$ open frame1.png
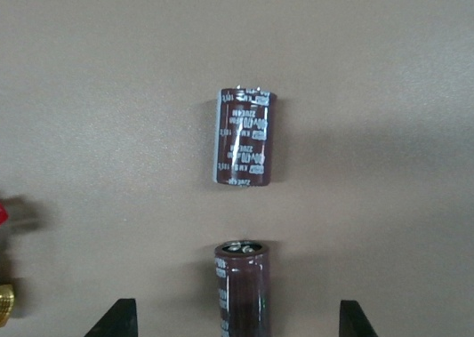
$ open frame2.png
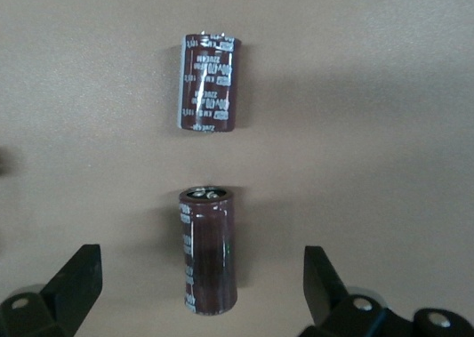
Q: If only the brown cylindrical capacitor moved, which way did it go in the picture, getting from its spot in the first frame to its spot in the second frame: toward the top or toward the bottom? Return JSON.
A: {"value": "toward the top"}
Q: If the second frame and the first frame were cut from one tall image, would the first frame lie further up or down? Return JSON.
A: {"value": "up"}
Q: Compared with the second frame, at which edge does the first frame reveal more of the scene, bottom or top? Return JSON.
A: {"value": "top"}
